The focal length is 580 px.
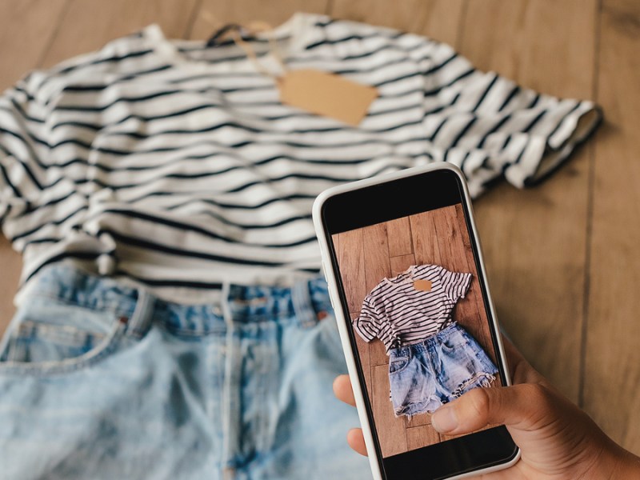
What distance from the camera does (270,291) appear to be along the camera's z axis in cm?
55

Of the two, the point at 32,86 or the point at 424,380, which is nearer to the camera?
the point at 424,380

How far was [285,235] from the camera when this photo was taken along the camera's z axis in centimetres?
62

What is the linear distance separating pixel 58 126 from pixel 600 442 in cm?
62

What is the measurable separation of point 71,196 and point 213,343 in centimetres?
25

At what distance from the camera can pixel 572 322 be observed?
591 millimetres

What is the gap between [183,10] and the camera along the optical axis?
2.67 feet

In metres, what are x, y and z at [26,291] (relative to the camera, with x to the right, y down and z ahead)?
(-0.27, 0.05, 0.54)

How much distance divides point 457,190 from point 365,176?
10.8 inches

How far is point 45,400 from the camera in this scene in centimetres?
48

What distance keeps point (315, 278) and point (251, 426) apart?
0.14m

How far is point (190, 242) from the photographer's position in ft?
1.97

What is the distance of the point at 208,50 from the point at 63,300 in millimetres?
384

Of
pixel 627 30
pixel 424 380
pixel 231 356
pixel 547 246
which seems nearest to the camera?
pixel 424 380

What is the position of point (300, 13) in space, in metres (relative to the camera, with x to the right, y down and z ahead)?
(-0.03, -0.30, 0.77)

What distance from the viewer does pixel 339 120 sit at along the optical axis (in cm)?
70

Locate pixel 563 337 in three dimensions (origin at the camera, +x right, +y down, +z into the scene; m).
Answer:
(0.25, 0.10, 0.58)

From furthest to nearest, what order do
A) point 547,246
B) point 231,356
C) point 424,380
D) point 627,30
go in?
point 627,30 > point 547,246 > point 231,356 > point 424,380

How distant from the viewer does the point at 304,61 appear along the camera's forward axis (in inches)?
29.3

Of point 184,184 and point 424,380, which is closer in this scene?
point 424,380

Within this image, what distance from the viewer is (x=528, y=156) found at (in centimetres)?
63

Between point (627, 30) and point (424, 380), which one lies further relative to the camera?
point (627, 30)

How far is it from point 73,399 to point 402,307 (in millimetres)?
293
